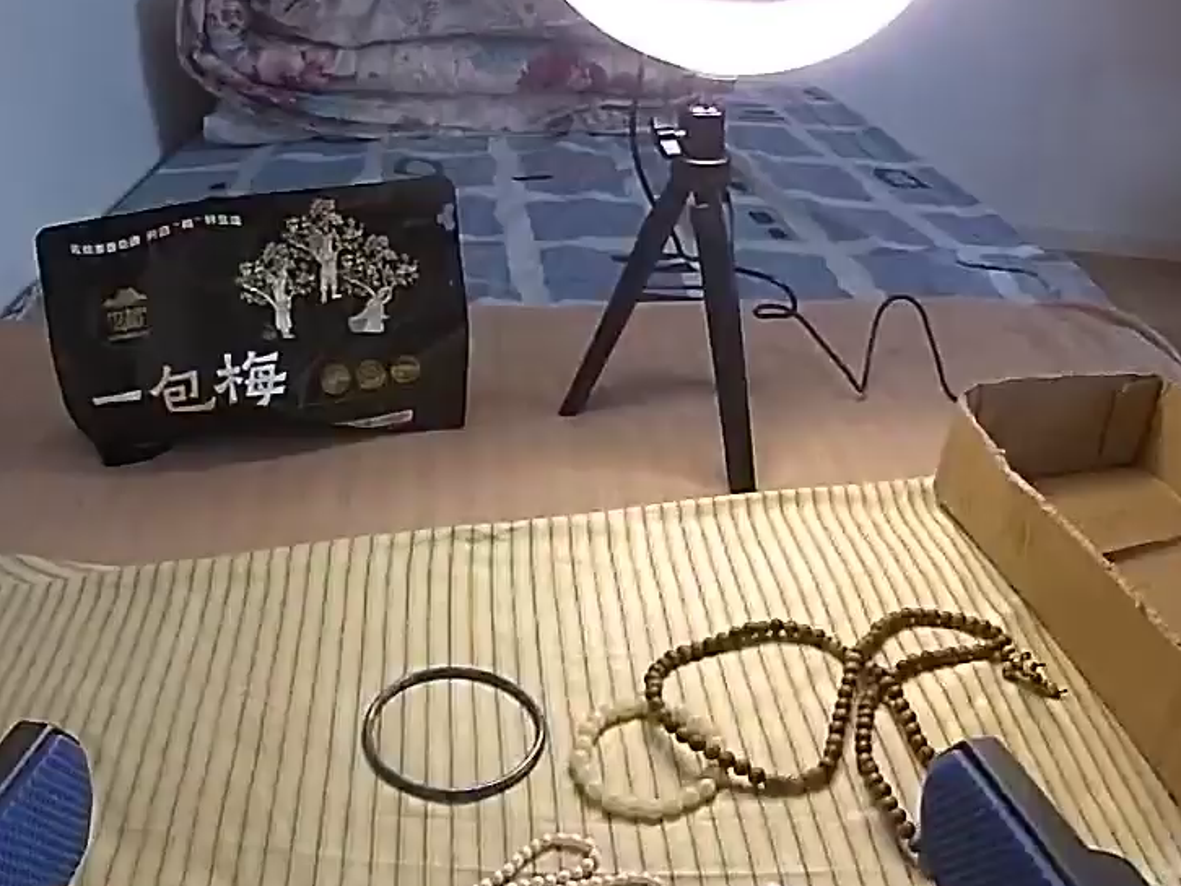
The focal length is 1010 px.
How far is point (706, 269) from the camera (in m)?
0.516
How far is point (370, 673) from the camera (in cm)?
41.0
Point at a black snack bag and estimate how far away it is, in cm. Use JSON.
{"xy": [243, 311], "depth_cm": 52.8}
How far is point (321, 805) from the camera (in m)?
0.348
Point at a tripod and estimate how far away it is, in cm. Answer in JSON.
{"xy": [695, 150], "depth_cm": 49.3}
